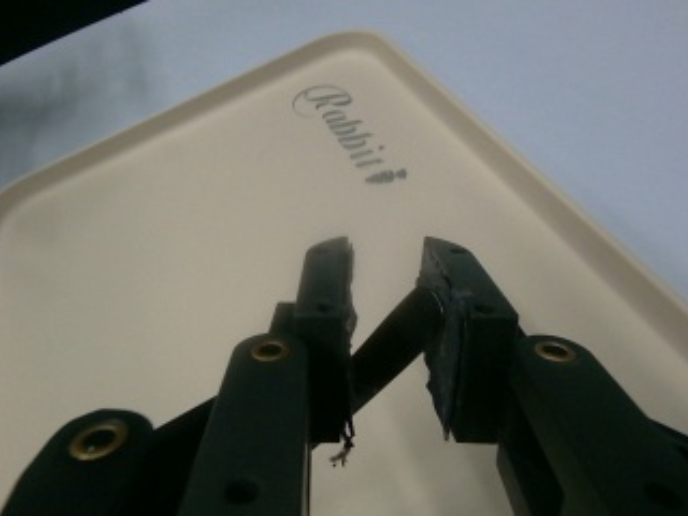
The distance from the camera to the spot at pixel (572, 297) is seventeen centimetres.
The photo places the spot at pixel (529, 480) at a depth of seven centimetres.
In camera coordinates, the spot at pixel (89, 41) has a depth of forty-one centimetres.
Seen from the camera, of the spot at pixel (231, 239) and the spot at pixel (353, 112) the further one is the spot at pixel (353, 112).
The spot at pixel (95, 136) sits thirty-one centimetres from the camera.
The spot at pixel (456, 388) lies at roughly eight centimetres from the camera.
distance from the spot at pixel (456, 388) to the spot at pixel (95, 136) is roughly thirty-two centimetres
